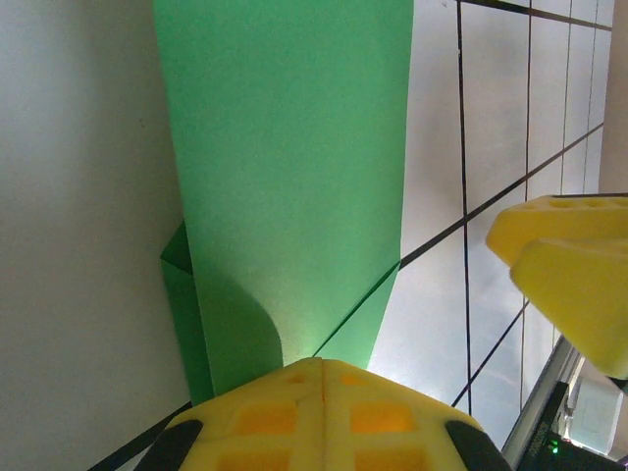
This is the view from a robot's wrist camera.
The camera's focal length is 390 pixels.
Euclidean distance pixel 236,110 to pixel 185,424 (millimeters) = 56
less depth (pixel 610,222 vs pixel 236,110) = pixel 236,110
pixel 187,172 distance from lens (millimeters) = 68
distance between pixel 610,222 and pixel 16,451 (millimeters) = 181
